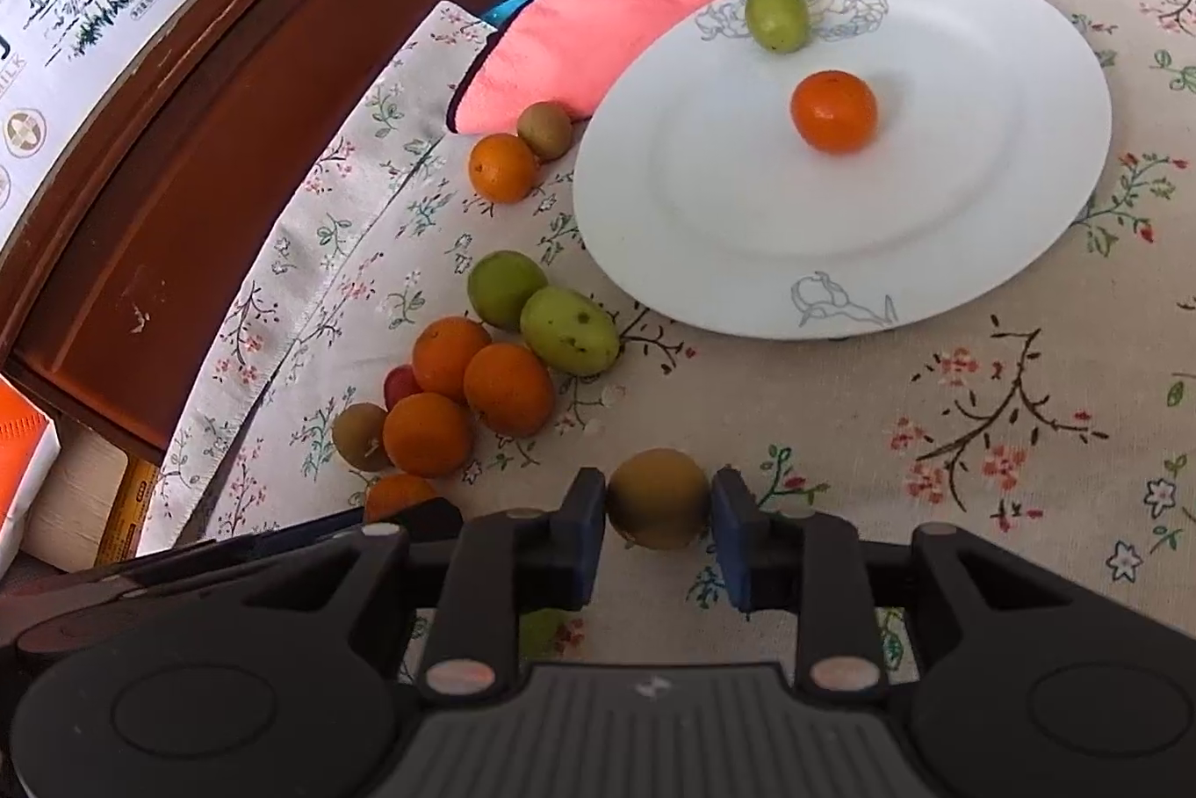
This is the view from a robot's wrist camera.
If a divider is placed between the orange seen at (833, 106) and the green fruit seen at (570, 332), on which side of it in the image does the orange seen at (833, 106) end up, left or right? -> right
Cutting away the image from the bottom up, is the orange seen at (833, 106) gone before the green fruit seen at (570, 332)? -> no
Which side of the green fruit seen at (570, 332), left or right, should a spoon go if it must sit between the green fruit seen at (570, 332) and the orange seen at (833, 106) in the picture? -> right
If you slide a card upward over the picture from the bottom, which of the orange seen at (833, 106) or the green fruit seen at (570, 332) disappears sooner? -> the green fruit
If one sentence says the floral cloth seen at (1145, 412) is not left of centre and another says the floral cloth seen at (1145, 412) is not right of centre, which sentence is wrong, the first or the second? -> the second
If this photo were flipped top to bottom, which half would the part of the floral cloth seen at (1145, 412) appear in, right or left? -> right
